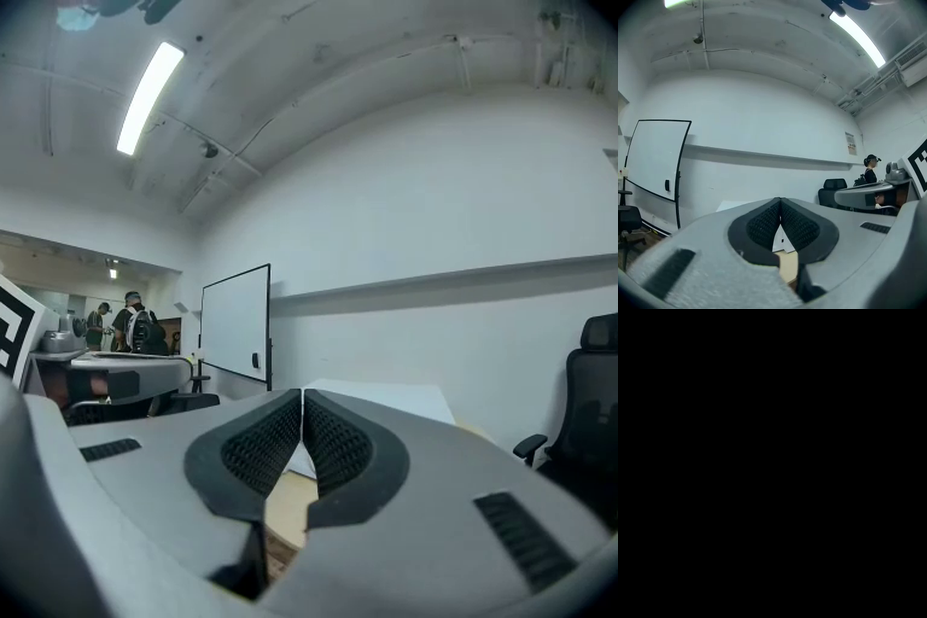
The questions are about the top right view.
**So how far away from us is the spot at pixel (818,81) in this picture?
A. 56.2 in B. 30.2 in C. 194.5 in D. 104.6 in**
A

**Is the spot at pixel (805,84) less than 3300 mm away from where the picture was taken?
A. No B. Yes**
B

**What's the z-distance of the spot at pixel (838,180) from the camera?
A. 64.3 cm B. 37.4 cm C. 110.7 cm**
C

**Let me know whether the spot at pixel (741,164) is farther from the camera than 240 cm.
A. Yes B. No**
B

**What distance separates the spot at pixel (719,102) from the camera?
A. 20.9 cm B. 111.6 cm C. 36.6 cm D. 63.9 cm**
B

